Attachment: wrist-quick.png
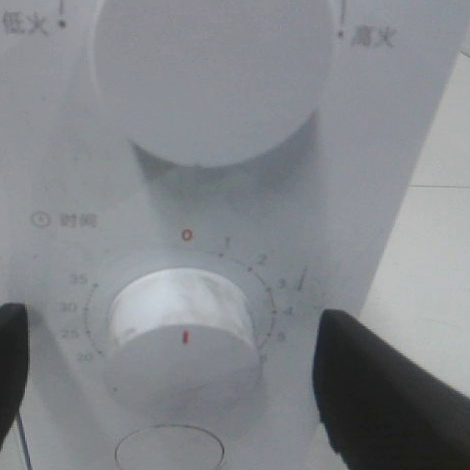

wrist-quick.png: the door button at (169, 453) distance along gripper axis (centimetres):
2.1
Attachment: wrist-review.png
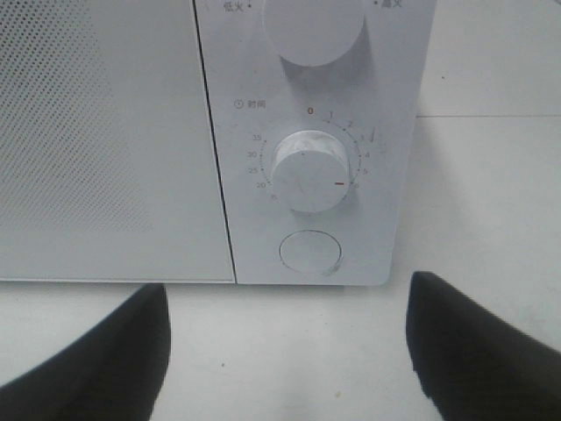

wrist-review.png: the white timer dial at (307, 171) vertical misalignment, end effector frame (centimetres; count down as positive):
-1.1
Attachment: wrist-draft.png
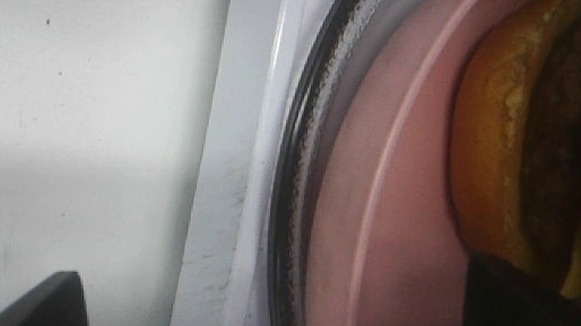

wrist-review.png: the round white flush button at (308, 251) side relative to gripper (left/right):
right
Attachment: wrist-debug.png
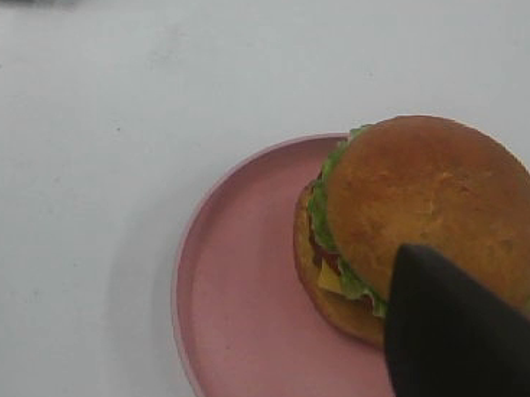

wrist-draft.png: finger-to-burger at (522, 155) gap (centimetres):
10.6
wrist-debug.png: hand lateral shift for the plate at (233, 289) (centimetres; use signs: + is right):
2.8
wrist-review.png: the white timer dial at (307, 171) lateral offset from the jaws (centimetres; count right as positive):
1.4
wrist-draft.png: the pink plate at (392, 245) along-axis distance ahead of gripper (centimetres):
6.8
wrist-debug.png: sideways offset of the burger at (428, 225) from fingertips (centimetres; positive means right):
10.4
